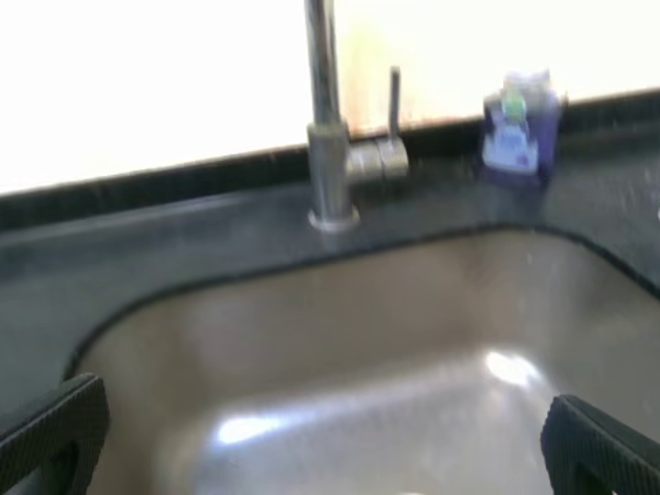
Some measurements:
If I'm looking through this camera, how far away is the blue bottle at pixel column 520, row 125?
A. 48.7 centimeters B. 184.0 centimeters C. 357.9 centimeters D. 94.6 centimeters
A. 48.7 centimeters
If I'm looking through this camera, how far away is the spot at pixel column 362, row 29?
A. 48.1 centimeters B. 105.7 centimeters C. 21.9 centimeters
A. 48.1 centimeters
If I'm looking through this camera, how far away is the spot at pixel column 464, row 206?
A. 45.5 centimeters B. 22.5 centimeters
A. 45.5 centimeters
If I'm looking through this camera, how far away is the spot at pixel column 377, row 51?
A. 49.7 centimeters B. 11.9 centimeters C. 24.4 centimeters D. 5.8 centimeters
A. 49.7 centimeters
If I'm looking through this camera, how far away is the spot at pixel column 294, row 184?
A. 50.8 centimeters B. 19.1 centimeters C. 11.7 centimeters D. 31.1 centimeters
A. 50.8 centimeters
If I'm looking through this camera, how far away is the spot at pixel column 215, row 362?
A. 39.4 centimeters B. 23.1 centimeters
A. 39.4 centimeters
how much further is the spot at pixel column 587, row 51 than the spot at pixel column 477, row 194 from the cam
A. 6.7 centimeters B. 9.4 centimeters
B. 9.4 centimeters
